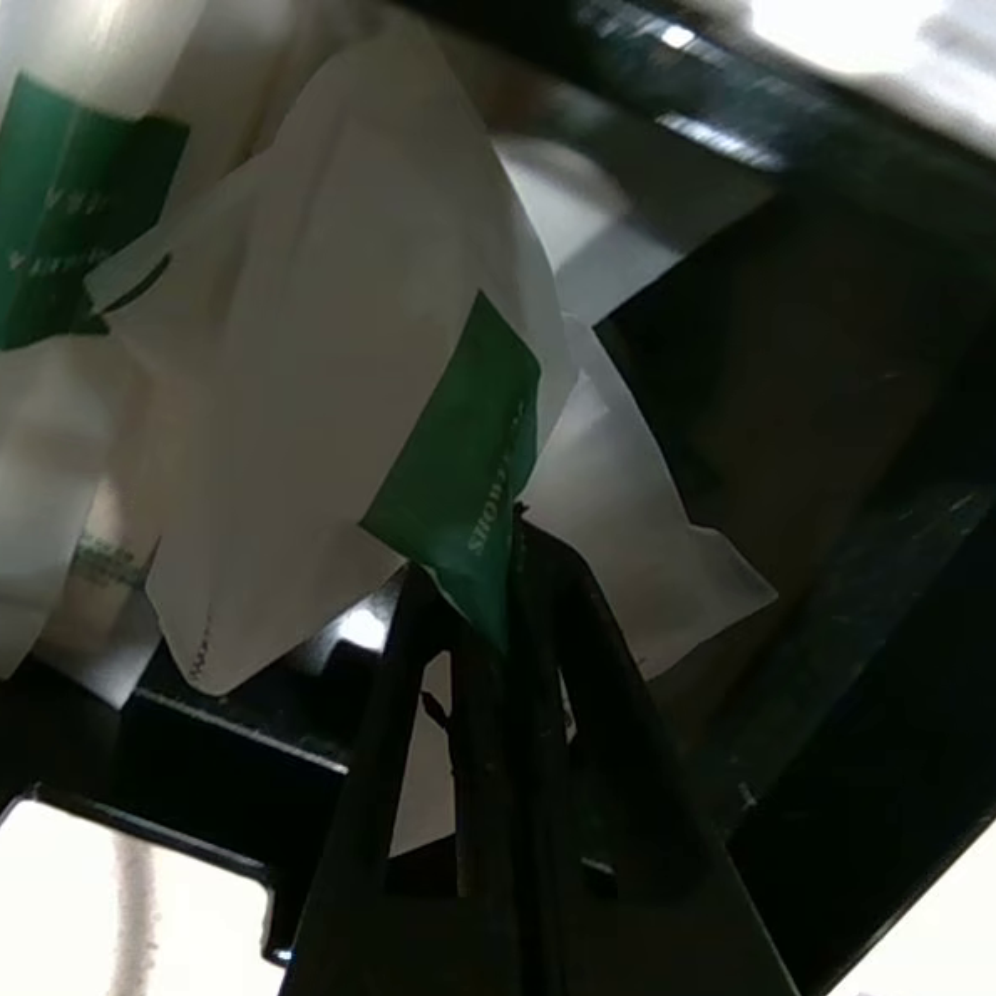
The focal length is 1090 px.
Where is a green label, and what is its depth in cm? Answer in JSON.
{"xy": [79, 169], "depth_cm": 12.1}
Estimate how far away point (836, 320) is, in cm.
15.5
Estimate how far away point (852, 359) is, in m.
0.158
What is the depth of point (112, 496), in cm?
16.6
